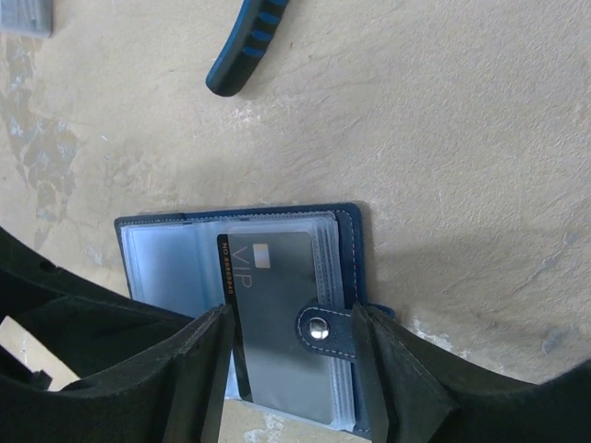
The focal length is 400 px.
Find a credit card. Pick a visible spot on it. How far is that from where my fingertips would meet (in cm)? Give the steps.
Where the fingertips would meet: pixel (294, 298), depth ≈ 14.8 cm
Credit card: pixel (268, 269), depth ≈ 18.0 cm
Ahead = object depth − fingertip depth = 18.0 − 14.8 = 3.2 cm
Right of the fingertips ≈ -1.2 cm
Down from the fingertips ≈ -0.7 cm
Distance = √(ahead² + right² + down²) = √(3.2² + (-1.2)² + (-0.7)²) = 3.5 cm
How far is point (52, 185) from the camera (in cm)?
29.7
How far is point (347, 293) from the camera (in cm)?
16.5
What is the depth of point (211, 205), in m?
0.211
